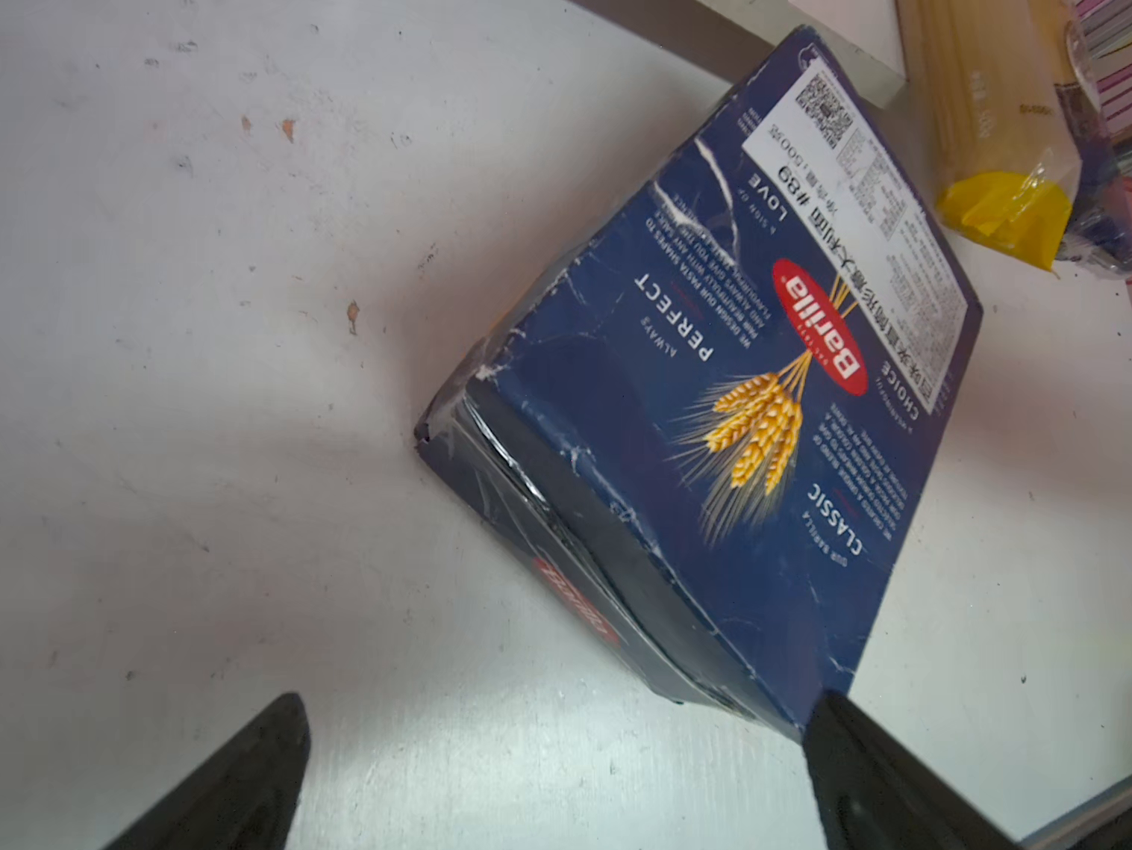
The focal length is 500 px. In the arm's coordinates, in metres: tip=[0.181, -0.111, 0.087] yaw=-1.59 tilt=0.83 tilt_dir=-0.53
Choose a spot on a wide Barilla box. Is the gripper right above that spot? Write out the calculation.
Wide Barilla box: pixel (691, 421)
Going straight down, the gripper lands at: (442, 660)
Gap right in the picture ~ 0.045 m
Gap up in the picture ~ 0.062 m
Picture right, in the arm's axes = (cos(yaw), sin(yaw)) = (cos(-1.59), sin(-1.59)) = (-0.019, -1.000)
Picture up, in the arm's axes = (-sin(yaw), cos(yaw)) = (1.000, -0.019)
Move = gap right * picture right + gap up * picture up = 0.045 * (-0.019, -1.000) + 0.062 * (1.000, -0.019) = (0.061, -0.046) m
Target = tip + move = (0.181, -0.111) + (0.061, -0.046) = (0.242, -0.157) m
Length of the move = sqrt(0.061**2 + (-0.046)**2) = 0.076 m
Lined up (within 0.02 m)? 0.076 >= 0.02, so no
